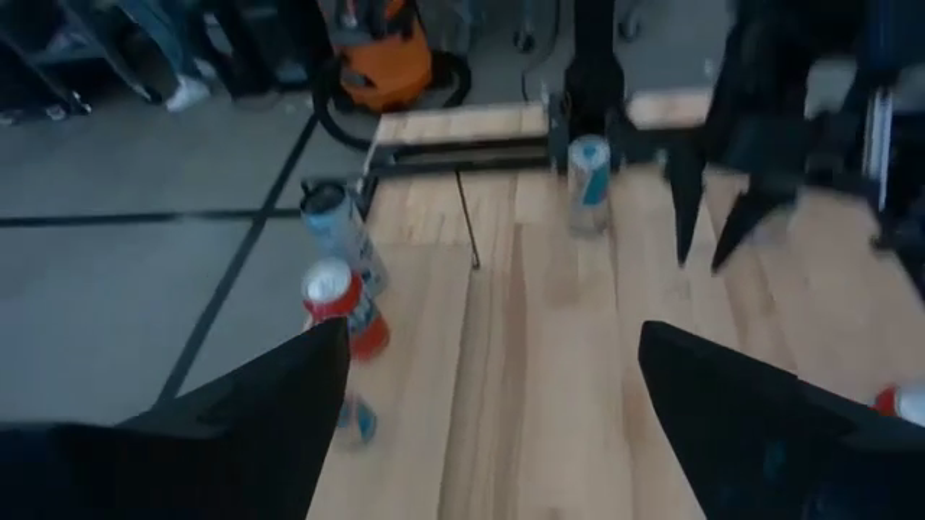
The object referred to as the blue-topped can at (588, 149) is roughly one hundred thirty-seven millimetres long.
The estimated width of the blue-topped can at (588, 149) is fifty millimetres.
In camera coordinates, the blue-topped can at (588, 149) has a depth of five hundred ninety-seven millimetres.
